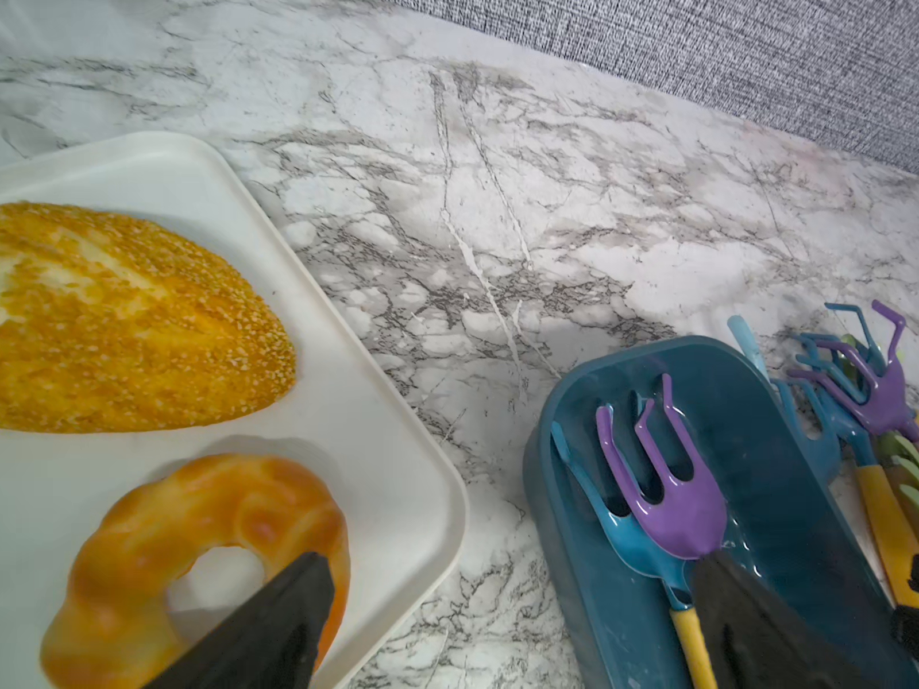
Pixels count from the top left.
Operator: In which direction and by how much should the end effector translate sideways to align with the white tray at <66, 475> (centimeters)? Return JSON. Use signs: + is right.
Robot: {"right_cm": -19.7}
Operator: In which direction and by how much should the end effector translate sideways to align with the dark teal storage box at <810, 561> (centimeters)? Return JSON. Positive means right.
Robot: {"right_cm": 17.4}
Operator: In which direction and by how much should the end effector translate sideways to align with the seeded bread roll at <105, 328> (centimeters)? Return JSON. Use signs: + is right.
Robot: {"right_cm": -16.0}
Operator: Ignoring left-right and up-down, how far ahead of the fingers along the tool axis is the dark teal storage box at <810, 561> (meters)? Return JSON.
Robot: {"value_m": 0.084}
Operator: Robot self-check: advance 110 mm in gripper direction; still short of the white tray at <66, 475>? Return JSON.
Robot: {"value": false}
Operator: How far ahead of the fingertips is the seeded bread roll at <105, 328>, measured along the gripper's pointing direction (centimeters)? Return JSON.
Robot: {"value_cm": 7.8}
